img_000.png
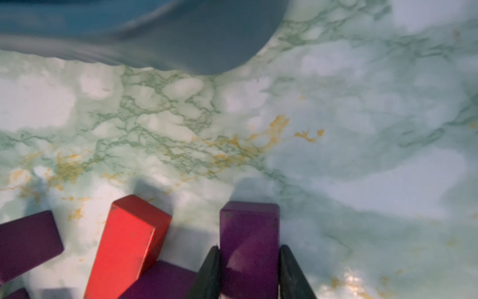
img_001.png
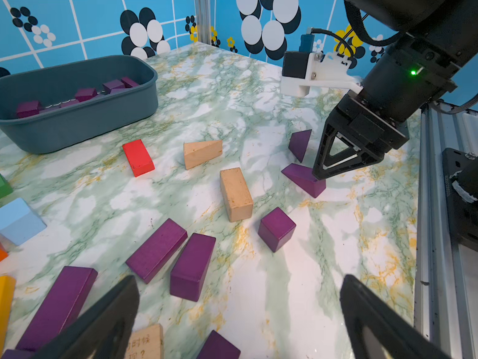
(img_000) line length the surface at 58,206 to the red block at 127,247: 0.07 m.
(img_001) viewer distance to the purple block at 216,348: 0.18 m.
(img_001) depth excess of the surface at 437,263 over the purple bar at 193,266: 0.04 m.
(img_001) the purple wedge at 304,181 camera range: 0.30 m.
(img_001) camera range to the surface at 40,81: 0.36 m.
